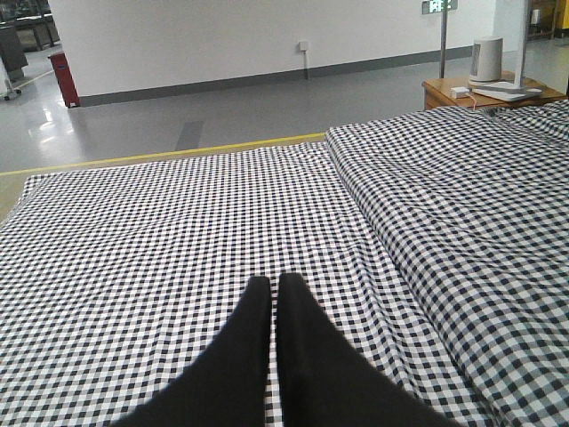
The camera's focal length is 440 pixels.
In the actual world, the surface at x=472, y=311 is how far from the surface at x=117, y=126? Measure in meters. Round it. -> 3.56 meters
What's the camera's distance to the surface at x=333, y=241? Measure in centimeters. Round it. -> 94 centimeters
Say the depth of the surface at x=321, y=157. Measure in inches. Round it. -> 53 inches
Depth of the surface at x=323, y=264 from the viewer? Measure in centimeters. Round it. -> 87 centimeters
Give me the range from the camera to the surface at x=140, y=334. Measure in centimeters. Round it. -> 75 centimeters
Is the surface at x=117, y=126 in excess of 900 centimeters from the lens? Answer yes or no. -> no
